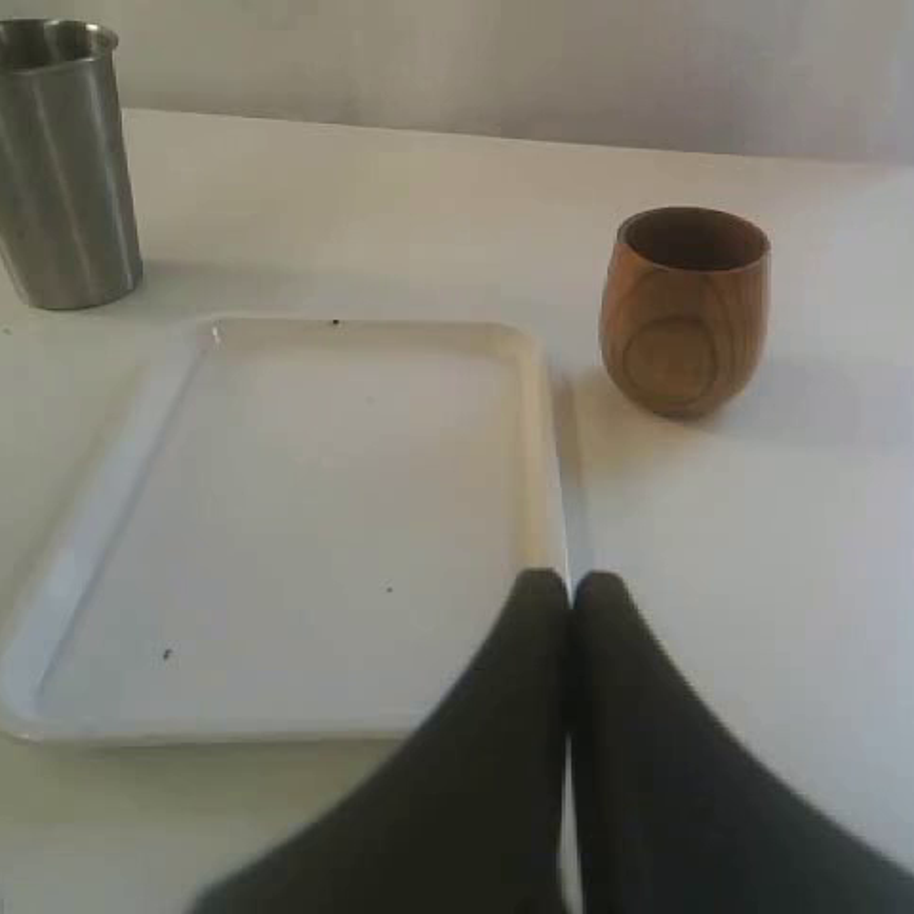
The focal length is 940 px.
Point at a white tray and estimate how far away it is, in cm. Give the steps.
Position in the image: (309, 515)
Endpoints: (58, 531), (562, 531)
Size in pixels = 562 - 58 = 504 px
Real size ≈ 19.1 cm
Depth = focal length × real size / size in pixels = 940 × 19.1 / 504 = 35.6 cm
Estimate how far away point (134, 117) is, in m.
0.77
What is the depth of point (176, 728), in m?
0.29
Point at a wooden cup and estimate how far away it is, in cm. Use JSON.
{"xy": [686, 294], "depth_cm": 40.8}
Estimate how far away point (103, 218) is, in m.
0.49
